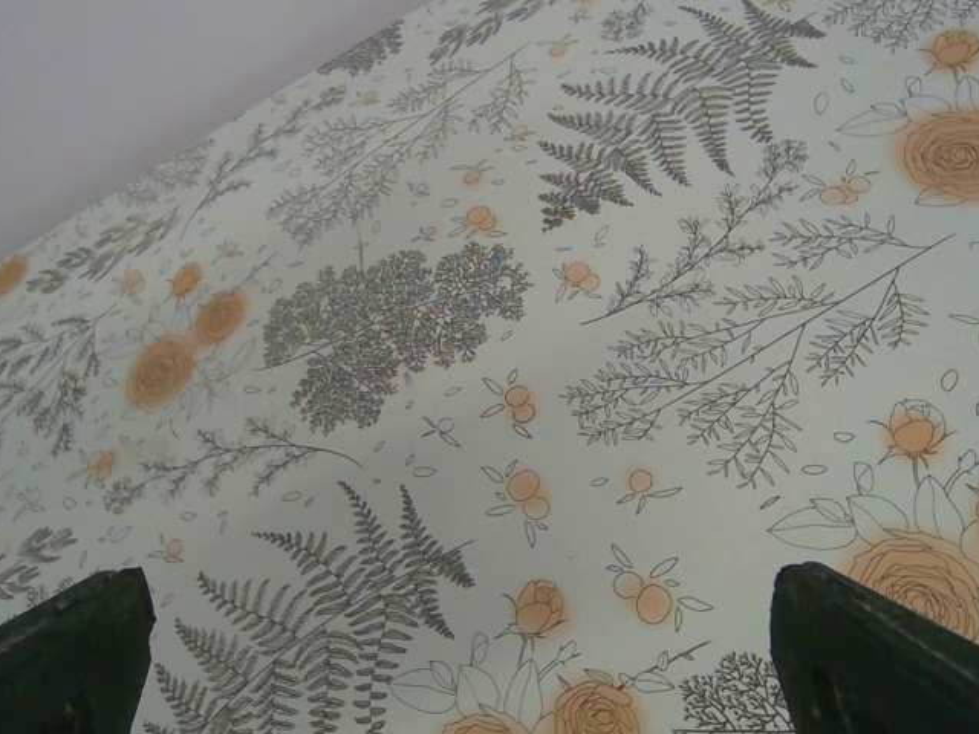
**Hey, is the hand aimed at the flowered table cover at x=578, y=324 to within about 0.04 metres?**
No

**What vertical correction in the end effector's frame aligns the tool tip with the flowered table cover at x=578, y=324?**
0.029 metres down

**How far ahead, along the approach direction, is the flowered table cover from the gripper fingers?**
Approximately 0.184 metres

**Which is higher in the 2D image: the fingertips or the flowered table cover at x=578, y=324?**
The flowered table cover at x=578, y=324

